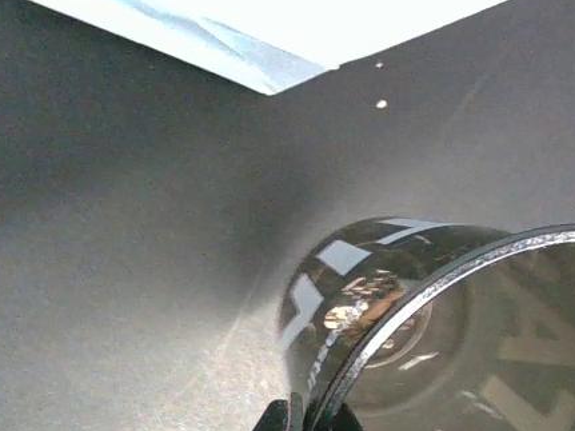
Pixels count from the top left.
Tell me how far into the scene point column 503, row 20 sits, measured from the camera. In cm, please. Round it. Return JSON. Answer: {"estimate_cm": 27}
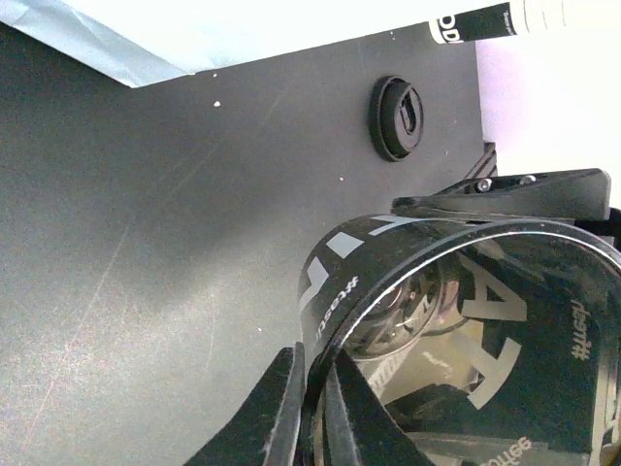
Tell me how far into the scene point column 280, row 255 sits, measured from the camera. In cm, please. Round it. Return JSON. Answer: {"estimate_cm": 30}
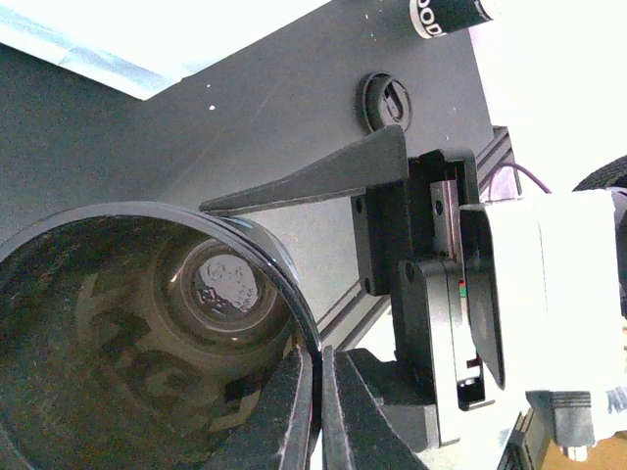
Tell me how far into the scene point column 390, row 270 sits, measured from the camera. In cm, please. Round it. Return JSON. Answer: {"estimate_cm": 18}
